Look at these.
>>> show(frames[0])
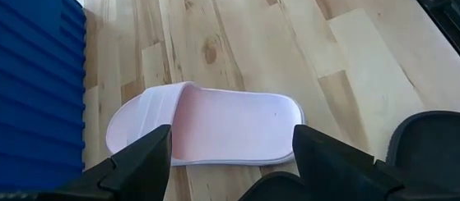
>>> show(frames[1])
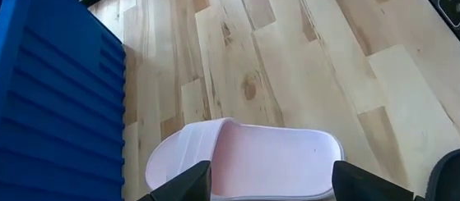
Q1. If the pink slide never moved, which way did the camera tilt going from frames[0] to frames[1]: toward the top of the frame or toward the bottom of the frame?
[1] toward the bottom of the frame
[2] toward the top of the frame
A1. [2]

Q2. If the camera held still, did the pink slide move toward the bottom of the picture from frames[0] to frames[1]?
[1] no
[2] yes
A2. [2]

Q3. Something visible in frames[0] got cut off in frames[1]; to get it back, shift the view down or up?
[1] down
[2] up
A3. [1]

